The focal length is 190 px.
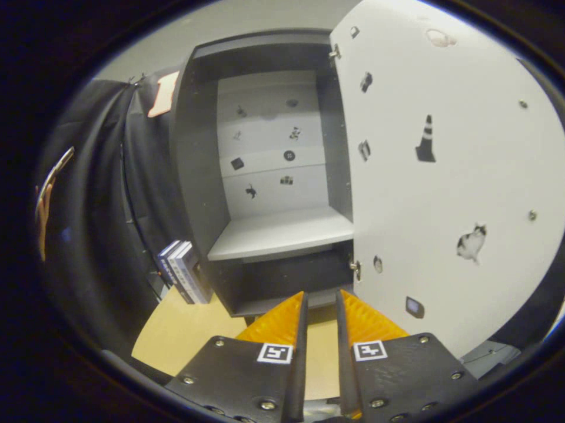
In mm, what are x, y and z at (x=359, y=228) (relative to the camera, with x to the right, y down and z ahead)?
(154, 40, 363)

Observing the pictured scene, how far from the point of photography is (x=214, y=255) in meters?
0.390

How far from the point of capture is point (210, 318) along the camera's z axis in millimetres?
527

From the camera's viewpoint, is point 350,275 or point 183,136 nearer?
point 183,136

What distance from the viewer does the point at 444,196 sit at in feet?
0.456

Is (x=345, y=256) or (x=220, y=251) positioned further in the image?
(x=345, y=256)

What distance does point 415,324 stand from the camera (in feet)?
0.613

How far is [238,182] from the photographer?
25.13 inches

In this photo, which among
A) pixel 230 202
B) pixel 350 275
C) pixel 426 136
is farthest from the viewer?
pixel 230 202

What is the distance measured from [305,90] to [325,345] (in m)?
0.912

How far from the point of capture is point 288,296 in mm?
470

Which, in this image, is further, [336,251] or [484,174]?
[336,251]

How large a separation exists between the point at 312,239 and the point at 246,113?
0.518 meters

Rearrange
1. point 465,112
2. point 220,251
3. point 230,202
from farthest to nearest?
point 230,202 > point 220,251 > point 465,112

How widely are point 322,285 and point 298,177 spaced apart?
40.6 centimetres

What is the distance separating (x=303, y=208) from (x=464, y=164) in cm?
57.2

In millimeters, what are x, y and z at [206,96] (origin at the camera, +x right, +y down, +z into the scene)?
(-247, -385, 438)

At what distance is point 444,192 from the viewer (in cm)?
13.8

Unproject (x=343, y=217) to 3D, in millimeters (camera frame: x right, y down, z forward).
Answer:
(170, 18, 521)

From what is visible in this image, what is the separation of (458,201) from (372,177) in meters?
0.168

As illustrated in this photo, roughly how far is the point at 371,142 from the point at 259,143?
43.3 centimetres

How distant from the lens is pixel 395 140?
19.8 cm

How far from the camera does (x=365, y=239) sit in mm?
341
